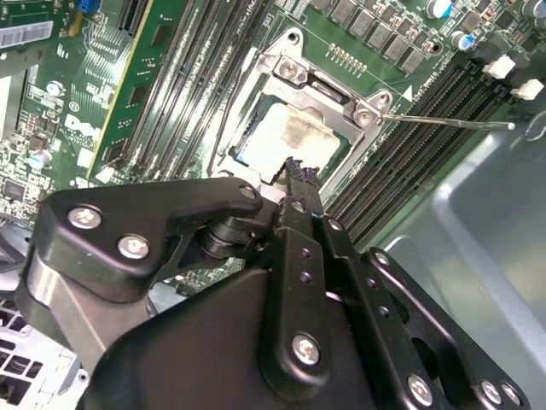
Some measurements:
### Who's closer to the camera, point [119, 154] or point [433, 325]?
Point [433, 325]

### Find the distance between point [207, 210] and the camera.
About 9.6 cm

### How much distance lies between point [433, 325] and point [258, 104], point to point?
About 12.7 cm

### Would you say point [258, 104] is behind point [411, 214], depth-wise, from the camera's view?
No

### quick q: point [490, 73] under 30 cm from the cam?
Yes

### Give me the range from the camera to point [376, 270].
About 11.2 cm

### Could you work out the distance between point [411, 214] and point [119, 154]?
About 17.6 cm

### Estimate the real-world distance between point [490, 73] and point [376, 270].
About 11.2 cm

